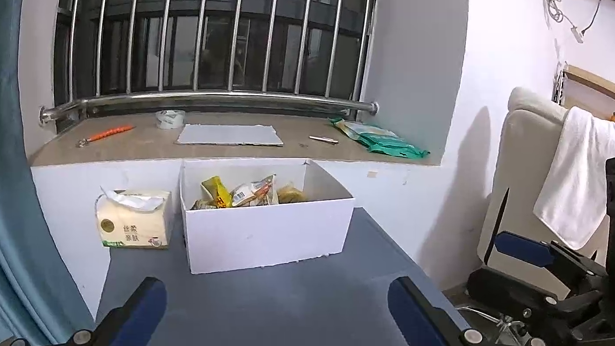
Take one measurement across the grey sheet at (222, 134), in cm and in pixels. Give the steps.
True span ≈ 27.5 cm
Opposite edges: (180, 133), (278, 136)
Apparent span = sqrt((278 - 180)^2 + (136 - 133)^2) = 98 px
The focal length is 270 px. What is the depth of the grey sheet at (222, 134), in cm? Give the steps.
Distance from the camera = focal length * true span / apparent span = 270 * 27.5 / 98 = 75.8 cm
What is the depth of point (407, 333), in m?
0.089
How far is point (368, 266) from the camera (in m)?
0.480
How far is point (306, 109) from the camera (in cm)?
115.1
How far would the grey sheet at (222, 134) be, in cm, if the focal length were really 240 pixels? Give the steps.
Distance from the camera = focal length * true span / apparent span = 240 * 27.5 / 98 = 67.3 cm
